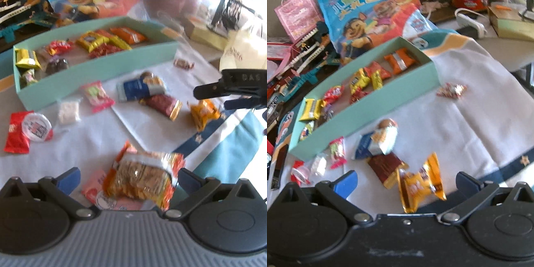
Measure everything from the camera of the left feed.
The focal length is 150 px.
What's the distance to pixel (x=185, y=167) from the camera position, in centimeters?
Approx. 21.9cm
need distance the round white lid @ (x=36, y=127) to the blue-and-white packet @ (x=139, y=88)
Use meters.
Approx. 0.190m
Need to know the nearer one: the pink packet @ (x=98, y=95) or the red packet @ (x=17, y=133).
The red packet
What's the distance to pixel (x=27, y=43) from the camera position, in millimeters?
Approx. 288mm
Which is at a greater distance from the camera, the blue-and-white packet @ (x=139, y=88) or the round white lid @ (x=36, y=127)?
The blue-and-white packet
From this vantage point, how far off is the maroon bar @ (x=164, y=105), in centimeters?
Approx. 27.3cm
